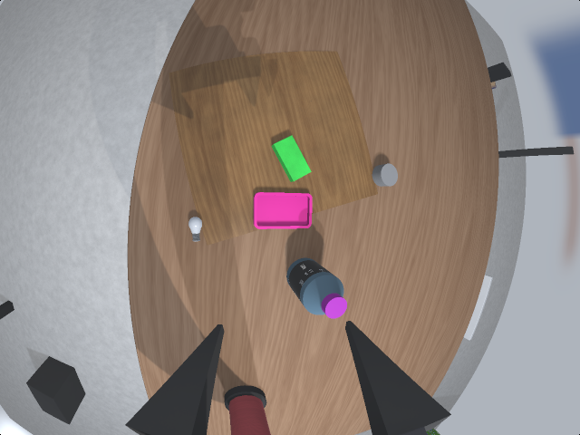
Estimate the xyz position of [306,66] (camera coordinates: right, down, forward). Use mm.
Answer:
(30, -269, 339)

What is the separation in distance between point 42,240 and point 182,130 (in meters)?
1.673

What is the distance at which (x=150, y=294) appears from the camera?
31.0 centimetres

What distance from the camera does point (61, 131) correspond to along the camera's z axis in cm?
84.8

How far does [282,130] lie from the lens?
1.117 feet

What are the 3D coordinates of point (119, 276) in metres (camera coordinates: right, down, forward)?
(-1.042, 0.362, 1.065)

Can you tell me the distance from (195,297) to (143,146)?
25.6 centimetres

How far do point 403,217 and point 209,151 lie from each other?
384 millimetres

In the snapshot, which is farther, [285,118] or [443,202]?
[443,202]

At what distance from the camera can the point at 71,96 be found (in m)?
0.833

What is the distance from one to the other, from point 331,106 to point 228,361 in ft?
1.649

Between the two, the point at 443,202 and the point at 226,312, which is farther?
the point at 443,202

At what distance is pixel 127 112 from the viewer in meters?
0.989

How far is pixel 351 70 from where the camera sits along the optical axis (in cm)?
36.4

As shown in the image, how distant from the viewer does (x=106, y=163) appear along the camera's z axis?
0.988 metres

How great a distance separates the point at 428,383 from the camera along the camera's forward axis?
0.559 metres

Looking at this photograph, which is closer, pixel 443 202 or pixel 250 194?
pixel 250 194
